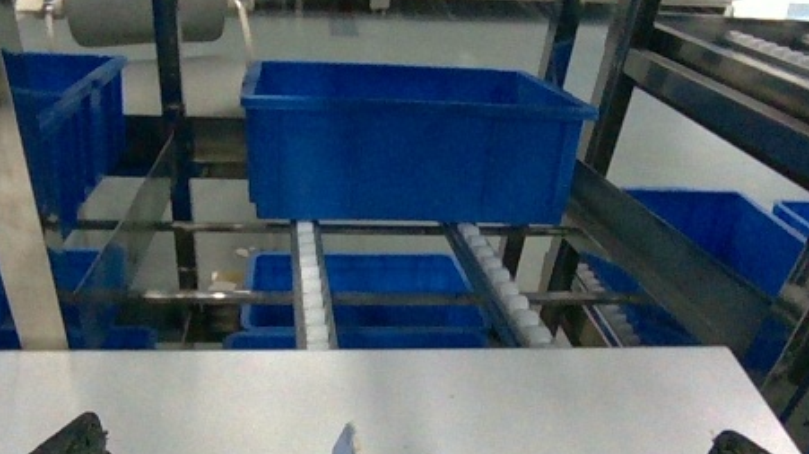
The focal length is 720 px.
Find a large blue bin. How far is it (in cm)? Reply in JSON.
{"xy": [487, 153], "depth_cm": 95.7}
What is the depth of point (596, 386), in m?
0.567
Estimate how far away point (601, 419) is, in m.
0.540
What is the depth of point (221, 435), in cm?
50.5
